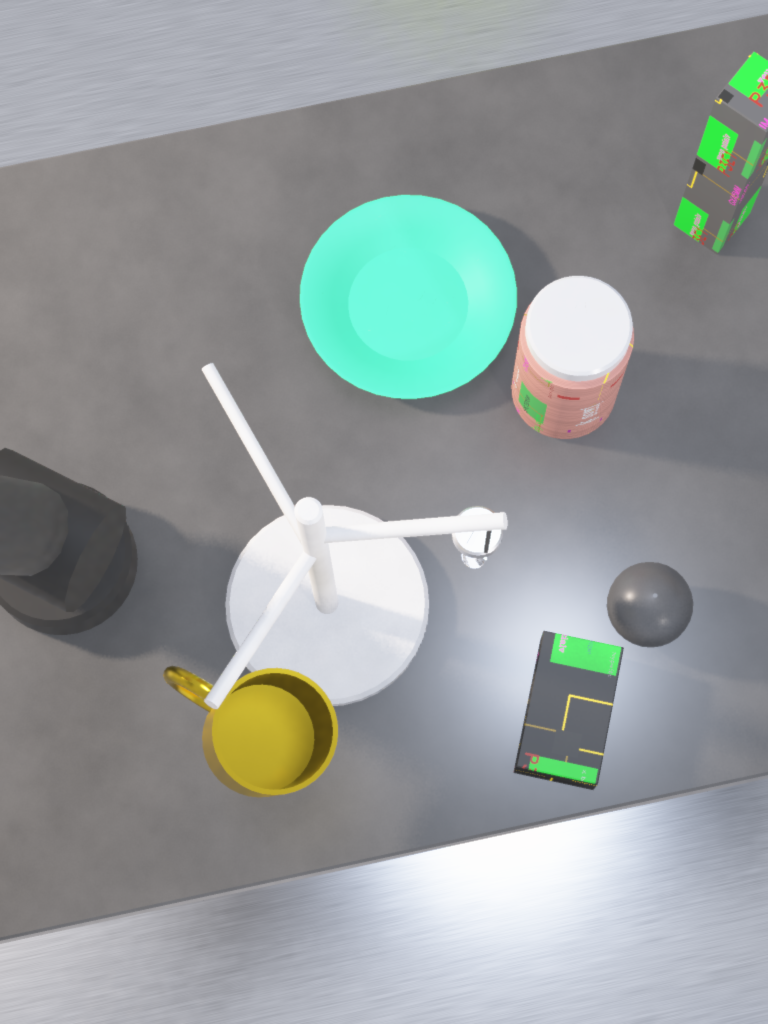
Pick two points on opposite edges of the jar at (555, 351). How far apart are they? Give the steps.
Actual size ≈ 7.0 cm
Endpoints: (519, 339), (623, 374)
Apparent size = √((623 − 519)² + (374 − 339)²) = 110 px
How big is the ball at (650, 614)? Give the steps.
Actual size ≈ 5.6 cm
Endpoints: (650, 562), (650, 647)
Apparent size = 647 − 562 = 85 px
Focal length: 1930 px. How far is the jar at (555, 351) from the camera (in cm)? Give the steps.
Distance = focal length × actual size ÷ apparent size = 1930 × 7.0 ÷ 110 = 122.8 cm
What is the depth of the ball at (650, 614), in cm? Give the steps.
Distance = focal length × actual size ÷ apparent size = 1930 × 5.6 ÷ 85 = 127.2 cm
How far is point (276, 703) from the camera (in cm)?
121.0
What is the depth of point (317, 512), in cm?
105.7
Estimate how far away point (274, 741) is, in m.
1.21
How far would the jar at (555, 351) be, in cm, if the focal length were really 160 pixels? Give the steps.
Distance = focal length × actual size ÷ apparent size = 160 × 7.0 ÷ 110 = 10.2 cm
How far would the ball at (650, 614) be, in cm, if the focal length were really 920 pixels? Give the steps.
Distance = focal length × actual size ÷ apparent size = 920 × 5.6 ÷ 85 = 60.6 cm
